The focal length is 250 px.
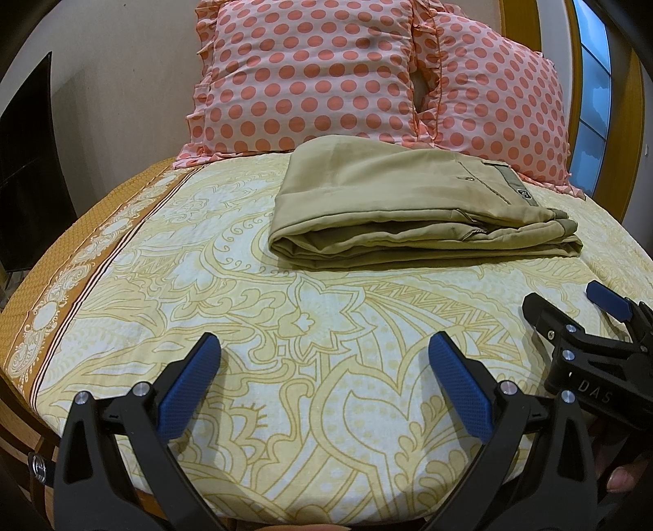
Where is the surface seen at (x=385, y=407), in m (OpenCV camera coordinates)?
(0.025, 0.059, 0.092)

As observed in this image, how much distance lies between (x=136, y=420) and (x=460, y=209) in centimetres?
20.1

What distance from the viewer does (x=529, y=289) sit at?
14.2cm

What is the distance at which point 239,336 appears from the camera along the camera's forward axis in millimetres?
120

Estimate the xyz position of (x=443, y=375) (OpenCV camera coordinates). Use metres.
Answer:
(0.050, 0.045, 0.090)

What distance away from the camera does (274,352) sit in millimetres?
113

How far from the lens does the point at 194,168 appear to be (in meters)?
0.391

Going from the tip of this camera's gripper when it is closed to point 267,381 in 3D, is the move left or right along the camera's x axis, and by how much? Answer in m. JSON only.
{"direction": "left", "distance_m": 0.025}

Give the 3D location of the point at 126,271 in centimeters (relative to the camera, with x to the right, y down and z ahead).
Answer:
(-16.4, 0.3, 15.9)

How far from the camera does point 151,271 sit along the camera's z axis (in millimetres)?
160

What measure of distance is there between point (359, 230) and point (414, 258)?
0.145 ft

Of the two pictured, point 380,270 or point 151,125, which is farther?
point 151,125

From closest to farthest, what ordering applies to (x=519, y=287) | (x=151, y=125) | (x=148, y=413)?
(x=148, y=413) < (x=519, y=287) < (x=151, y=125)

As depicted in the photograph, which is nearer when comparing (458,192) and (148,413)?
(148,413)

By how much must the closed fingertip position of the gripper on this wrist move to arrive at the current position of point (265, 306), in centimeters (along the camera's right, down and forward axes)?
(-3.3, -1.3, 0.5)

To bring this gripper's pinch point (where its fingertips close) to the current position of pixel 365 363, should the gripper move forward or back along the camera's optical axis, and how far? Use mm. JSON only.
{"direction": "back", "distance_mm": 21}

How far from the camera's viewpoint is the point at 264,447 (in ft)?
0.252

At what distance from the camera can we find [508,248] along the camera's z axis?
0.163 meters

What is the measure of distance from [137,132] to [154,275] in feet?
2.066

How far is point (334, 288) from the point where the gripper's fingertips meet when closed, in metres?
0.029

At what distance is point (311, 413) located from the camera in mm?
90

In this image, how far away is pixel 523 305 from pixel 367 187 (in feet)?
0.507

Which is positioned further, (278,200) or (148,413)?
(278,200)

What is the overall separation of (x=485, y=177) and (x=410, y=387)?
0.305m

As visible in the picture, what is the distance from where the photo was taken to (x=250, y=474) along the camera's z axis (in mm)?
68

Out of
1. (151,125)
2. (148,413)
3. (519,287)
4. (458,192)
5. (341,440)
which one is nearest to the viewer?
(148,413)

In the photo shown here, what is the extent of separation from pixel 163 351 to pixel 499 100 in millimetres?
610
